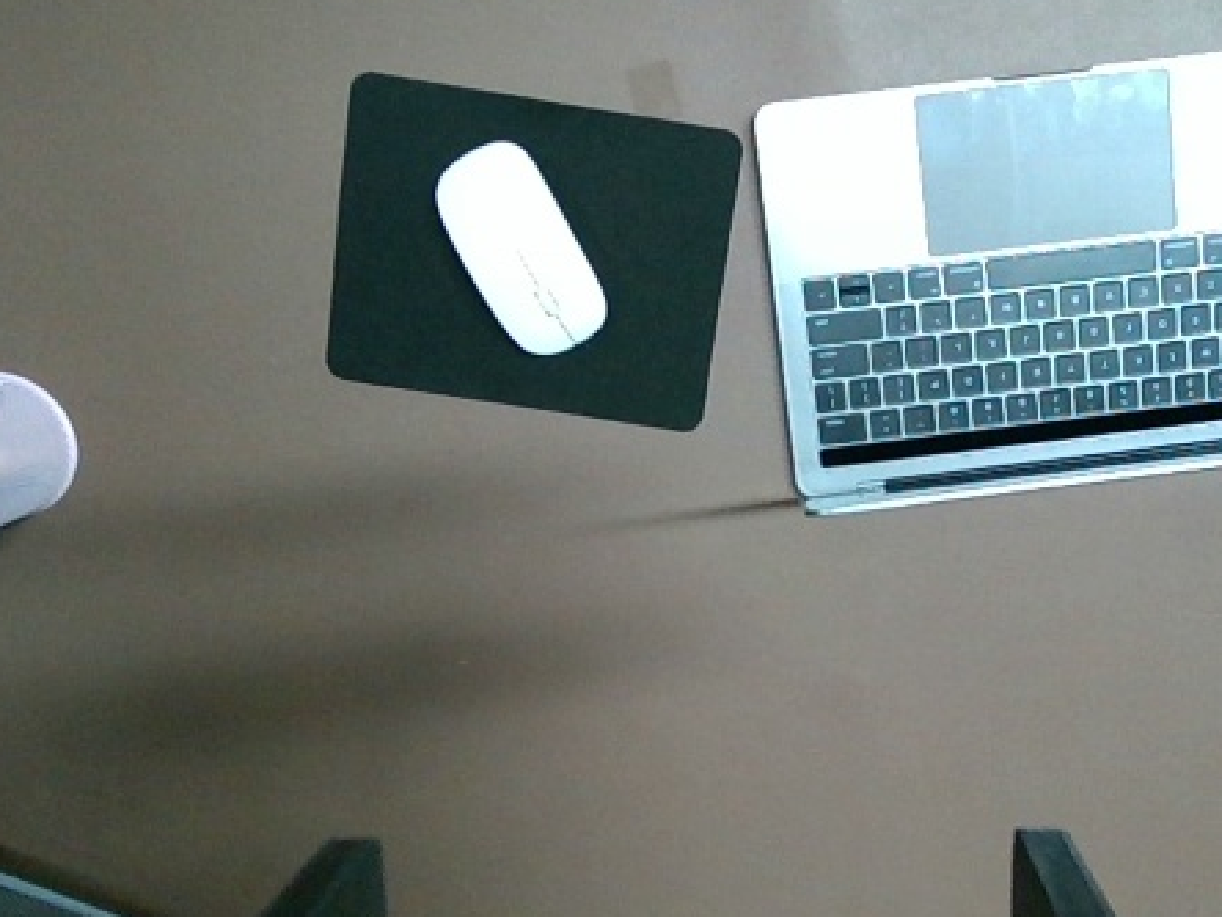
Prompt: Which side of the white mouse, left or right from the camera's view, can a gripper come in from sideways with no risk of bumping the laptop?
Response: left

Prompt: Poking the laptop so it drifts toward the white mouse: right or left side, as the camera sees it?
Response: right

